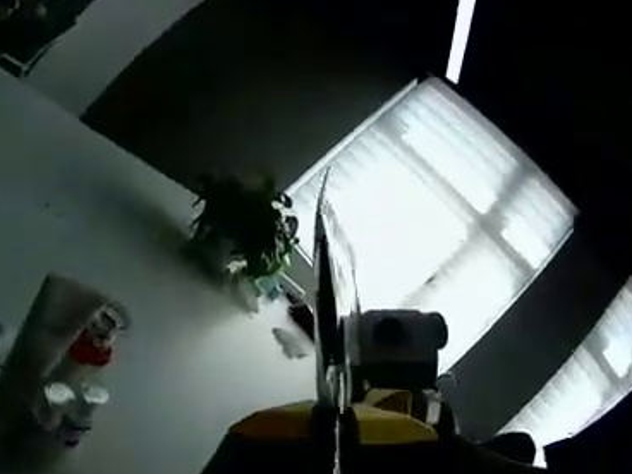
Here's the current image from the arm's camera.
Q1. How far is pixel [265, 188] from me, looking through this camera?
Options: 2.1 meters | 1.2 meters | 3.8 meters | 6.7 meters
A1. 1.2 meters

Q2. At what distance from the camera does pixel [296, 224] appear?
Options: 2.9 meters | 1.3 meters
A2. 1.3 meters

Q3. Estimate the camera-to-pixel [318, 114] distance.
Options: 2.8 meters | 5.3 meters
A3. 2.8 meters

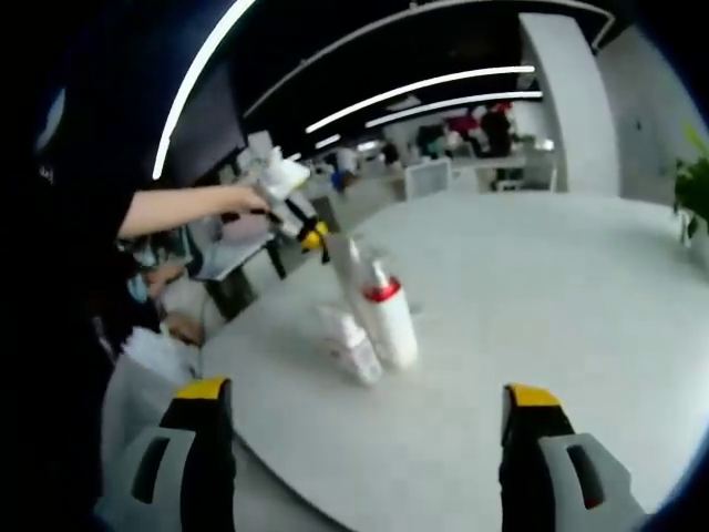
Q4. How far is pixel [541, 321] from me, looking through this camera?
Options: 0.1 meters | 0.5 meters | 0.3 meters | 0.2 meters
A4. 0.3 meters

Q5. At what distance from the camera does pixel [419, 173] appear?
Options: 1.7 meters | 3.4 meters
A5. 1.7 meters

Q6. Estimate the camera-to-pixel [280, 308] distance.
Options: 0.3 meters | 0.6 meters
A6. 0.6 meters

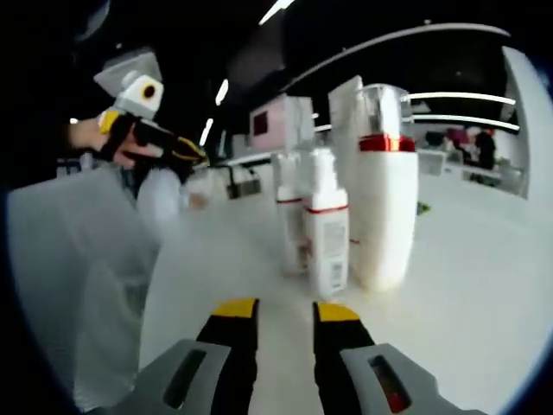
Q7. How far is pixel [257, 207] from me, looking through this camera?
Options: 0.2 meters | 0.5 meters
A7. 0.5 meters

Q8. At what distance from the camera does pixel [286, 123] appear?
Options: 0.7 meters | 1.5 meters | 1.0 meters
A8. 0.7 meters

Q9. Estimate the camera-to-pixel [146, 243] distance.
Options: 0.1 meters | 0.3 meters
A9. 0.3 meters

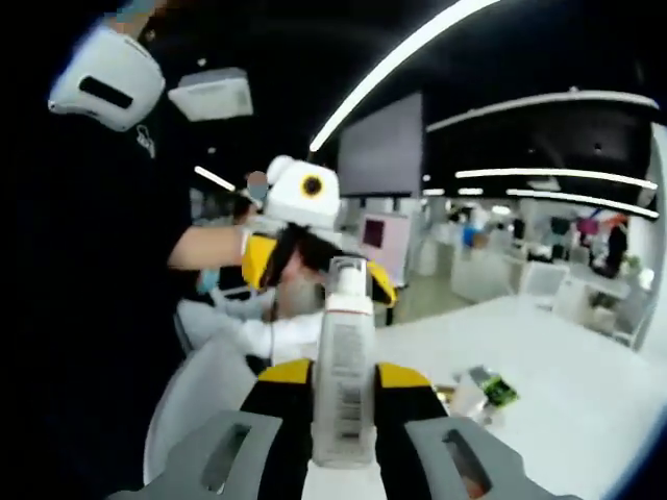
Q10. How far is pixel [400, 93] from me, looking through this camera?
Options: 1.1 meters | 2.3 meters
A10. 2.3 meters

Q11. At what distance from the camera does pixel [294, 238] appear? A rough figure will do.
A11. 0.2 meters

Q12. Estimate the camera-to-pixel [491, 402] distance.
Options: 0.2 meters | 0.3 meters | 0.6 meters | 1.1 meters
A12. 0.3 meters

